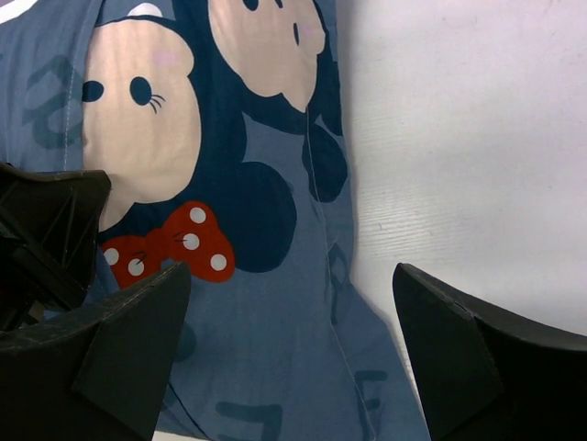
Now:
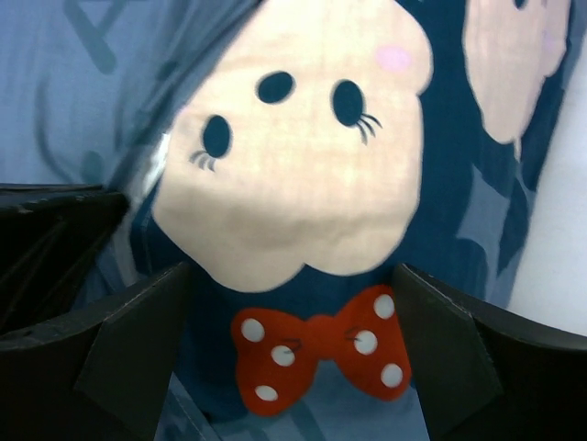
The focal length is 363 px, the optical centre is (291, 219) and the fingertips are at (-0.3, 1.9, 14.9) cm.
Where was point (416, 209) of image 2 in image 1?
[200, 148]
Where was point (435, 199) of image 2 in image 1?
[214, 139]
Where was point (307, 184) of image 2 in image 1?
[122, 149]
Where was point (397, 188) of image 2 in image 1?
[184, 137]
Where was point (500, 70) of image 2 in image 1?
[250, 50]
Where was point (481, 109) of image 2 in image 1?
[240, 76]
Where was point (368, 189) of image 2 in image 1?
[163, 143]
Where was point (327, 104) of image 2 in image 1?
[127, 95]
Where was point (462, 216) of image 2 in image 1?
[244, 147]
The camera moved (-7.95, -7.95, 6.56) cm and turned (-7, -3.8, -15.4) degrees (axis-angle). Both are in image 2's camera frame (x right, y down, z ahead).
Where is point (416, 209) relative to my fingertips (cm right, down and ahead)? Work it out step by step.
In image 1: (200, 148)
Lens distortion: small
Without the rotation = (200, 148) rotated by (7, 3.8, 15.4) degrees = (251, 83)
Shift in x = 251 - 416 = -165 px
Pixels from centre = 251 - 291 = -40 px
Depth = (focal length * move right - pixels from centre * move ahead) / shift = (363 * (-7.95) - (-40) * 6.56) / (-165) = (-2885.85 - (-262.4)) / (-165) = -2623.45 / (-165) = 15.9 cm
Right of the camera = (x - centre x) * depth / focal length = (416 - 291) * 15.9 / 363 = 5.5 cm
Down from the camera = (y - centre y) * depth / focal length = (209 - 219) * 15.9 / 363 = -0.4 cm
From the fingertips = (right, down, depth) - fingertips = (5.5, -0.4, 15.9) - (-0.3, 1.9, 14.9) = (5.8, -2.3, 1.0) cm
Is that point where the fingertips would close? no
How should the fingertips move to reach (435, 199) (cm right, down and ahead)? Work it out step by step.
In image 1: (214, 139)
Lens distortion: small
Without the rotation = (214, 139) rotated by (7, 3.8, 15.4) degrees = (267, 77)
Shift in x = 267 - 435 = -168 px
Pixels from centre = 267 - 291 = -24 px
Depth = (focal length * move right - pixels from centre * move ahead) / shift = (363 * (-7.95) - (-24) * 6.56) / (-168) = (-2885.85 - (-157.44)) / (-168) = -2728.41 / (-168) = 16.2 cm
Right of the camera = (x - centre x) * depth / focal length = (435 - 291) * 16.2 / 363 = 6.4 cm
Down from the camera = (y - centre y) * depth / focal length = (199 - 219) * 16.2 / 363 = -0.9 cm
From the fingertips = (right, down, depth) - fingertips = (6.4, -0.9, 16.2) - (-0.3, 1.9, 14.9) = (6.7, -2.8, 1.3) cm
Is that point where the fingertips would close? no
